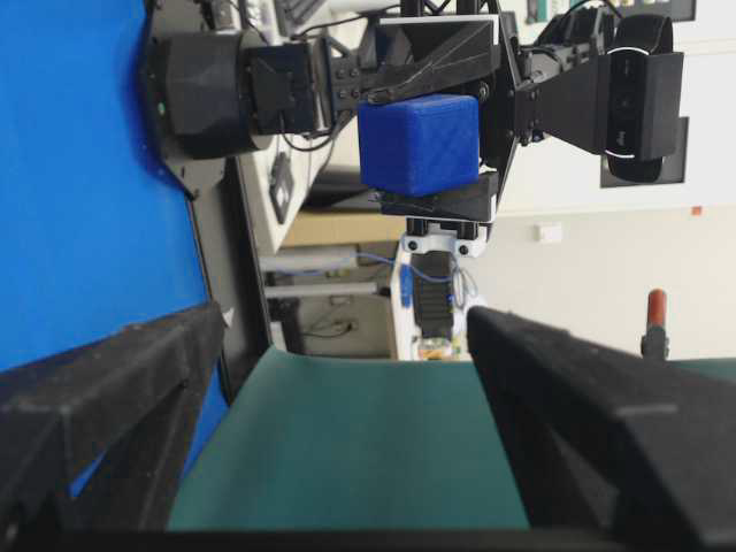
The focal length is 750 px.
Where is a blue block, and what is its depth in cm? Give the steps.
Pixel: (420, 140)
Edges: (361, 149), (479, 142)
Size in pixels = sqrt((479 - 361)**2 + (149 - 142)**2) = 118 px
Real size ~ 5.4 cm
Depth = focal length * real size / size in pixels = 750 * 5.4 / 118 = 34.3 cm
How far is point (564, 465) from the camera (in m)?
0.124
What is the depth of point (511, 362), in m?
0.130
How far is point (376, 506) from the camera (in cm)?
72.8
